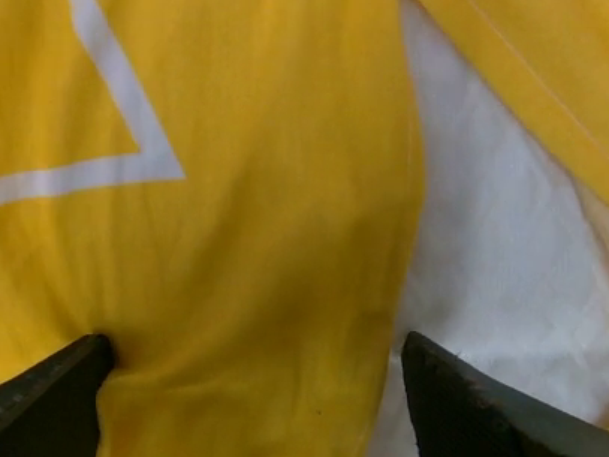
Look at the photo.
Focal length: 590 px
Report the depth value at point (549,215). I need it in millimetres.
145 mm

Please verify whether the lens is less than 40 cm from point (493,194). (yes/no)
yes

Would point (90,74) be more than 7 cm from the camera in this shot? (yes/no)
yes

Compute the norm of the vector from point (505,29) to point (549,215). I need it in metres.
0.044 m

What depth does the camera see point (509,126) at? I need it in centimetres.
14.4 cm

